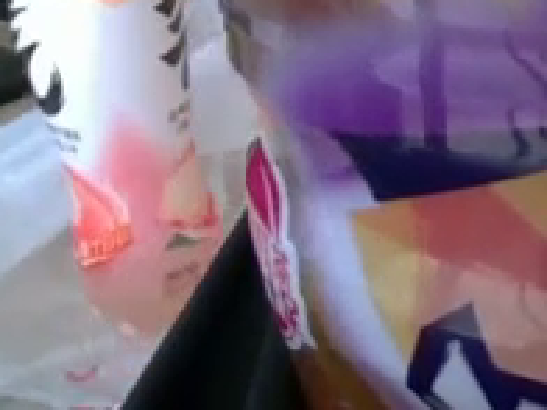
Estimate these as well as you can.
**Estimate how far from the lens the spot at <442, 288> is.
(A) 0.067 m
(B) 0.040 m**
A

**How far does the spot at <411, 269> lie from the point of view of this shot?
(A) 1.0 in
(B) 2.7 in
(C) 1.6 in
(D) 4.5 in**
B

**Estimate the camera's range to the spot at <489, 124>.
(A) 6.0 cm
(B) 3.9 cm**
A

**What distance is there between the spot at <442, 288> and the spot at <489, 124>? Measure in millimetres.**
14 mm.

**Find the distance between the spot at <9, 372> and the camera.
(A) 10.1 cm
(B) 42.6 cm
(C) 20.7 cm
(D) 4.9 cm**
B

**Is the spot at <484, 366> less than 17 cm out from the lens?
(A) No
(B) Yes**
B

